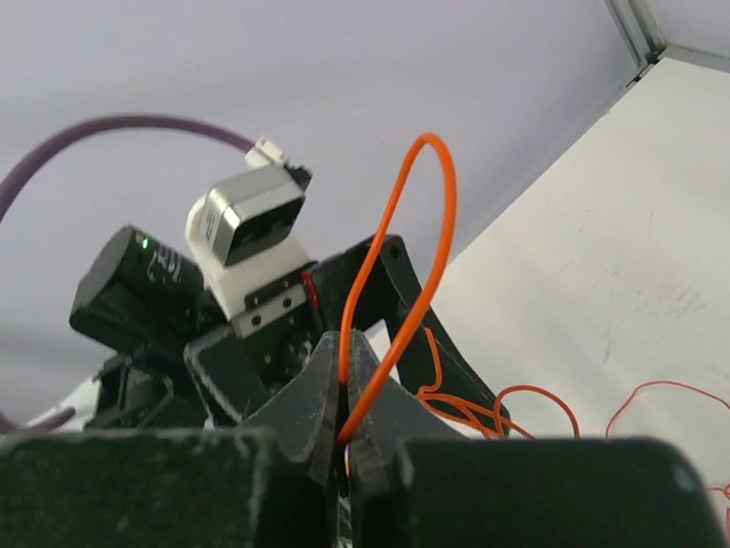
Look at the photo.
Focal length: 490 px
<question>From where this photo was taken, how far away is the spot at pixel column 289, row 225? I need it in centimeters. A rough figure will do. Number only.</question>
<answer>25</answer>
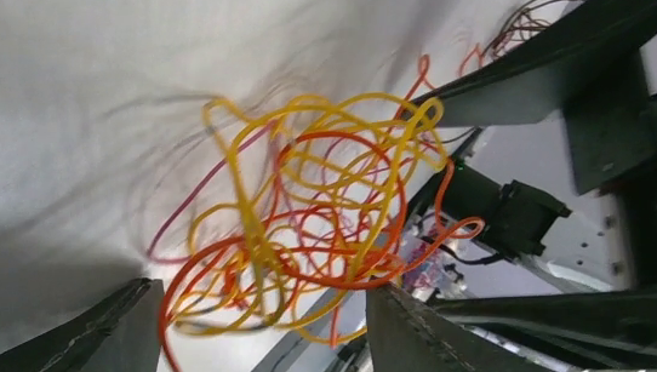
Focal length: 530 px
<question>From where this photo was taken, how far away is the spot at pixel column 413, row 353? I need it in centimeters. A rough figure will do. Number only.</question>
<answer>10</answer>
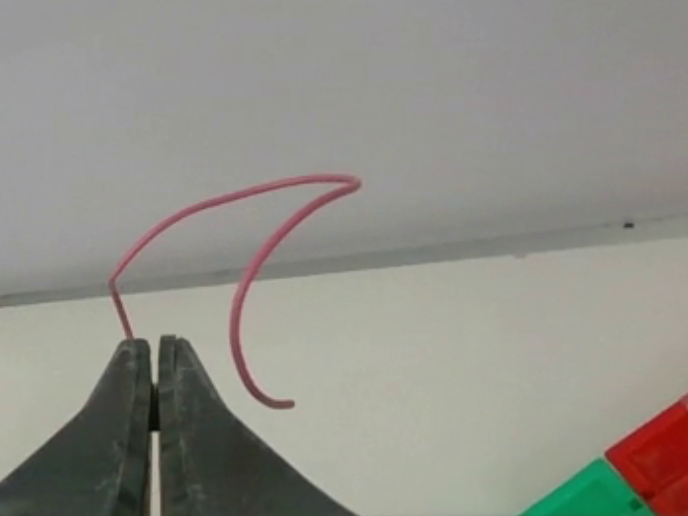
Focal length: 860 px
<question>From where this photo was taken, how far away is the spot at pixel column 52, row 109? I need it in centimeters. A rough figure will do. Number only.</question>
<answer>70</answer>
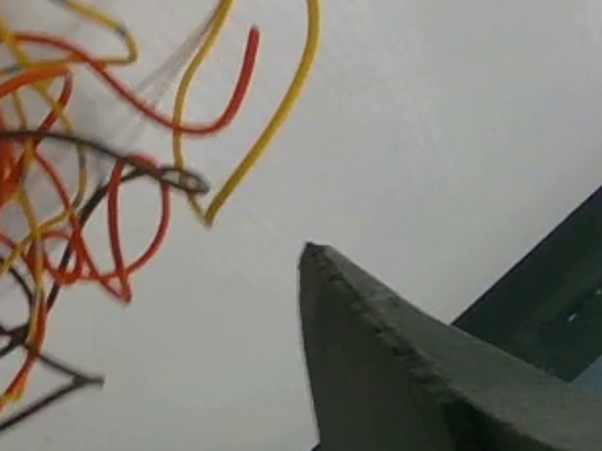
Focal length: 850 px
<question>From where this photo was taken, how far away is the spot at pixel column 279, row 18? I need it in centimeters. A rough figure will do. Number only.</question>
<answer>19</answer>
